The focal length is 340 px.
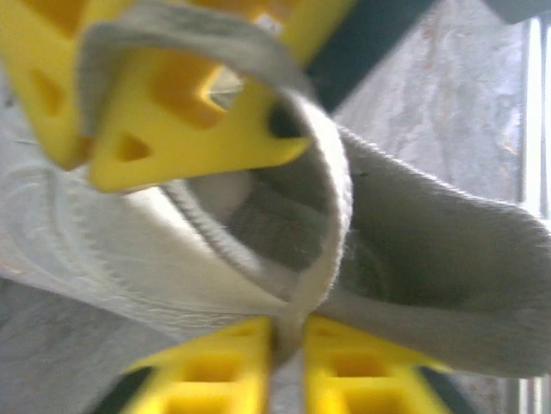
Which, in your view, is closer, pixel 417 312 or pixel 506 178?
pixel 417 312

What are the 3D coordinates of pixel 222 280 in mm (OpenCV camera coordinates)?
(-13, 17, 80)

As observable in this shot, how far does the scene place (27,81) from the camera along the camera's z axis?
4.7 cm

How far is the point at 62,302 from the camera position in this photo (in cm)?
14.4

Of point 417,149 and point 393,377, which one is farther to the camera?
point 417,149

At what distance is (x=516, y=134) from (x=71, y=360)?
30.4 cm

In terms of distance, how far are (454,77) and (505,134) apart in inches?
2.20

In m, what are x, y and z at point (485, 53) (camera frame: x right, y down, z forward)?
(0.159, -0.118, 0.257)

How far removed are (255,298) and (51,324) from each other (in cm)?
11.2

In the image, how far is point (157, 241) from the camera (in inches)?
3.08

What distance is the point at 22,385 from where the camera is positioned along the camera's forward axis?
5.26 inches

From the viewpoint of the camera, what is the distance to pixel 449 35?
0.251 meters

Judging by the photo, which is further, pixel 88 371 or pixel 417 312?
pixel 88 371

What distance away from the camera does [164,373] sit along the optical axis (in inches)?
2.47

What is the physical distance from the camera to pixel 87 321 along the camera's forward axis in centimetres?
14.5

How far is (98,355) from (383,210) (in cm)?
13.2

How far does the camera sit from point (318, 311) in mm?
84
